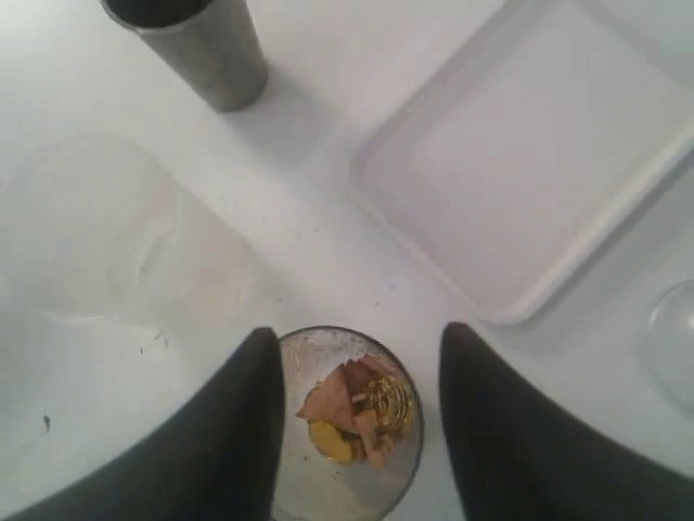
**Question:** What's the z-distance of point (524, 215) from the camera?
**Answer:** 383 mm

**Question:** Depth estimate for point (106, 25), please.
**Answer:** 472 mm

**Question:** Let me know the depth of point (216, 64).
**Answer:** 369 mm

**Question:** From where this photo was taken, how far away is point (114, 49)?
**Answer:** 465 mm

